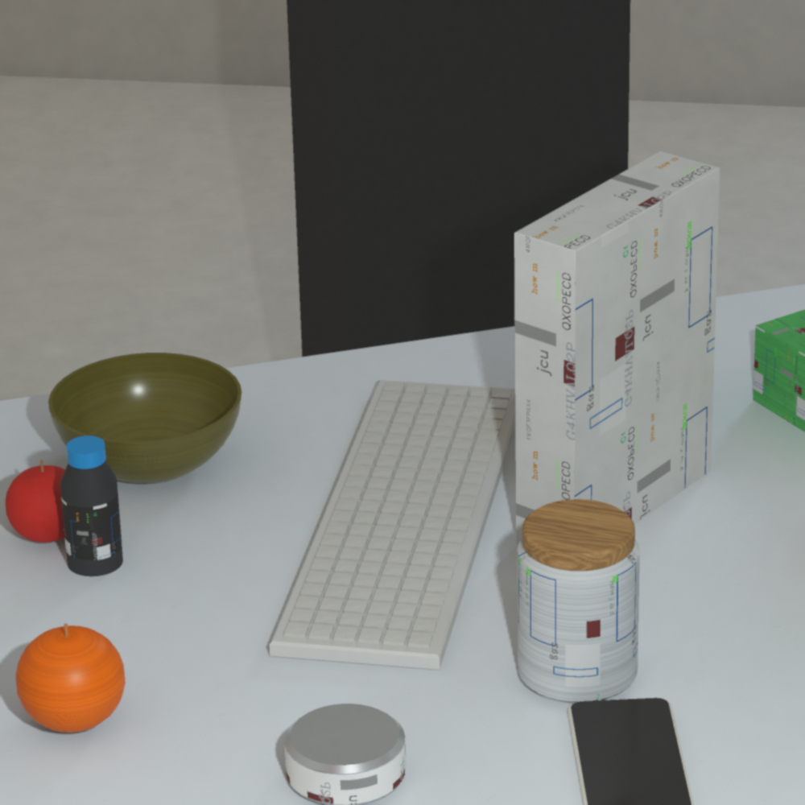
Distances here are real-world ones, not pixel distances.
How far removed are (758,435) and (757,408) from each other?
0.050 meters

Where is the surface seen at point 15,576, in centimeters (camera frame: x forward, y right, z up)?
(237.6, -30.7, -13.8)

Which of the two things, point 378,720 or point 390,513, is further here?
point 390,513

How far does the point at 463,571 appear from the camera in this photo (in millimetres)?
2340

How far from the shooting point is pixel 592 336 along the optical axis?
2.294 meters

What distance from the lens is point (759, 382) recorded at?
8.510ft

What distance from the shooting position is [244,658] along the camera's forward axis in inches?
89.08

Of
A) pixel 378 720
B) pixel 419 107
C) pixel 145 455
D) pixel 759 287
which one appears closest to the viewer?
pixel 378 720

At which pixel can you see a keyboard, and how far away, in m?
(401, 528), 2.396 m

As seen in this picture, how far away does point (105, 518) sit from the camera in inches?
92.67

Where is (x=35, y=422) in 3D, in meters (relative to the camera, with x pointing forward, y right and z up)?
(2.605, -0.319, -0.017)

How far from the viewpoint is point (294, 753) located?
209.3 centimetres

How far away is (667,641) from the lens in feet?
7.450

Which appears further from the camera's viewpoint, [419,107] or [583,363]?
[419,107]

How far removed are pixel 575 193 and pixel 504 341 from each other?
2.601ft

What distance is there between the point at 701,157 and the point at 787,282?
0.506 m

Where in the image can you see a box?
[617,340]

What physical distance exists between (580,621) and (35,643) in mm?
393

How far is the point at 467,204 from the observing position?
3.452m
